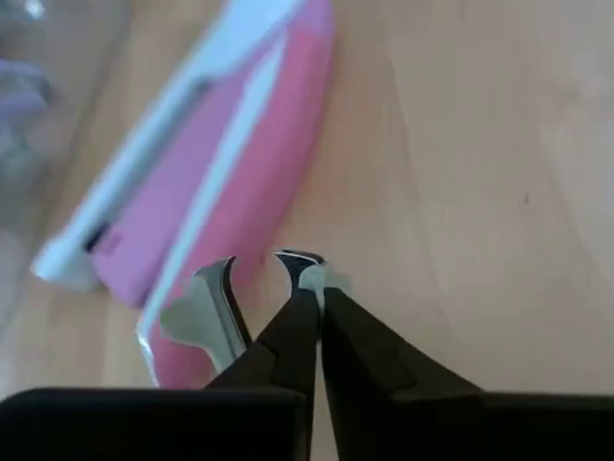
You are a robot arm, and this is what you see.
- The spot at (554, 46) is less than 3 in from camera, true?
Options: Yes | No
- No
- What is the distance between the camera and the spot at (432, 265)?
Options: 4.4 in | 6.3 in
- 6.3 in
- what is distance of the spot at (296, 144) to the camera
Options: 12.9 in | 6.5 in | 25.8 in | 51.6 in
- 6.5 in
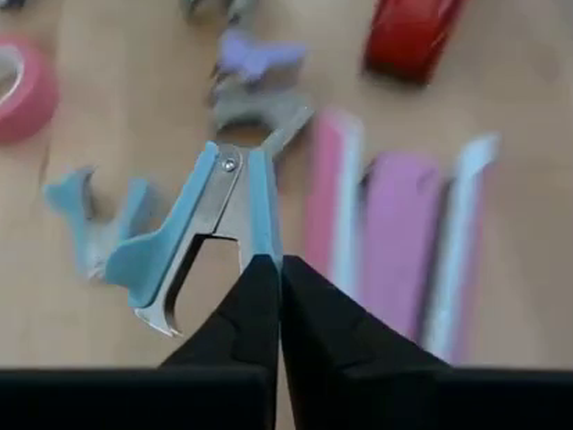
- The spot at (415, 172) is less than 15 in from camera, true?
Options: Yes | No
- Yes
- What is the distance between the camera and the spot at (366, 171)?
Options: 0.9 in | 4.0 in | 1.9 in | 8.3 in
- 8.3 in
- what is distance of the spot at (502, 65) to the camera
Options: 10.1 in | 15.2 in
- 10.1 in
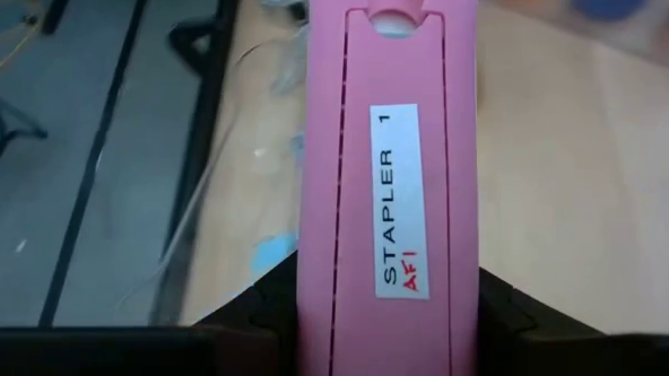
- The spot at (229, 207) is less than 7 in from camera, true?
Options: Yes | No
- No
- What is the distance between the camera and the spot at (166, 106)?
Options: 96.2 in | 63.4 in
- 63.4 in
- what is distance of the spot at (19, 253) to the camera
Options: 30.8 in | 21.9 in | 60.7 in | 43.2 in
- 60.7 in
